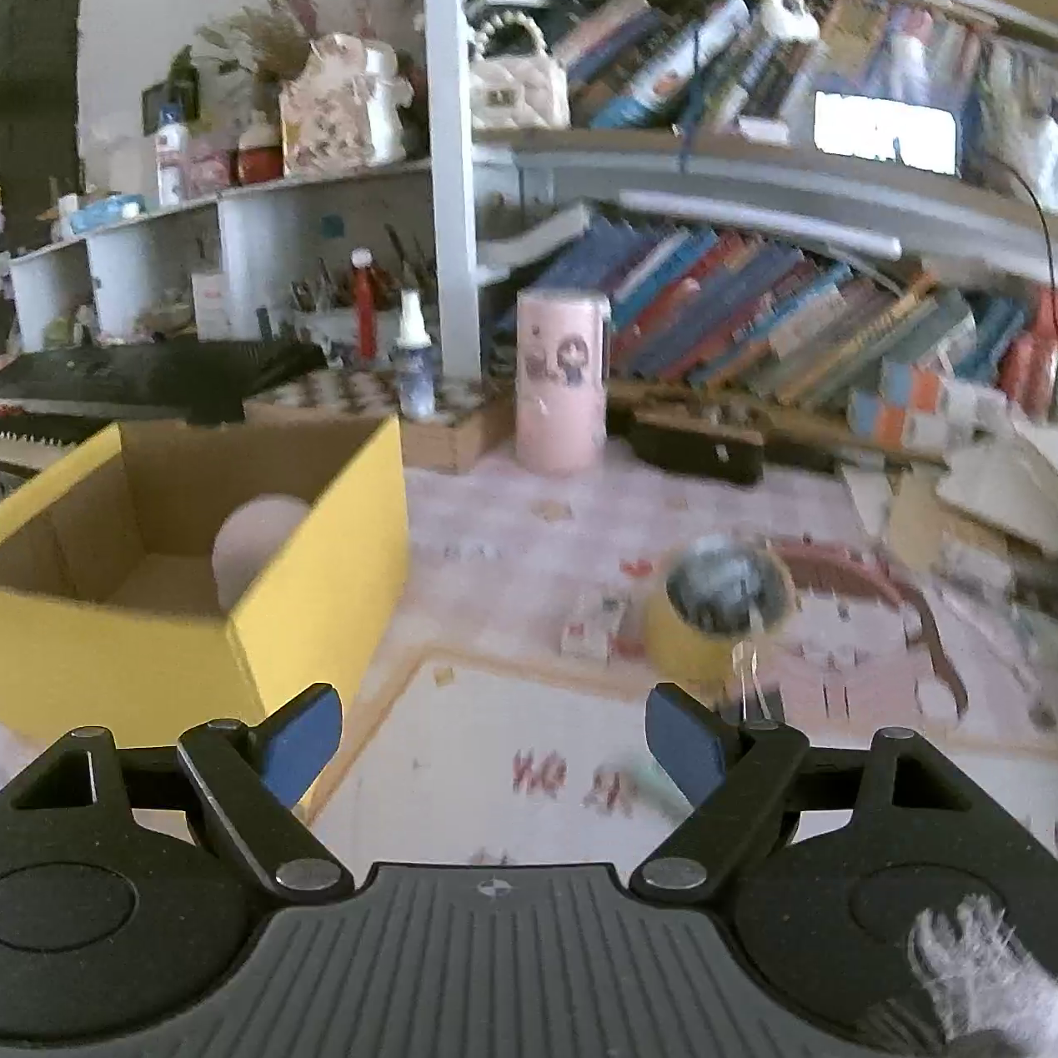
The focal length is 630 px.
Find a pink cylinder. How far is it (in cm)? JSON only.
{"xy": [564, 383], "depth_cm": 53.5}
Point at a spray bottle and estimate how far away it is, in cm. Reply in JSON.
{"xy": [415, 367], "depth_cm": 57.1}
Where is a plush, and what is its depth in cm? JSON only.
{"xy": [255, 542], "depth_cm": 36.3}
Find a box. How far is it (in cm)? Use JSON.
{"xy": [97, 650], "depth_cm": 22.6}
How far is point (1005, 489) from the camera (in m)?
0.450
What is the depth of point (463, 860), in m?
0.253
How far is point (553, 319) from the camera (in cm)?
51.2
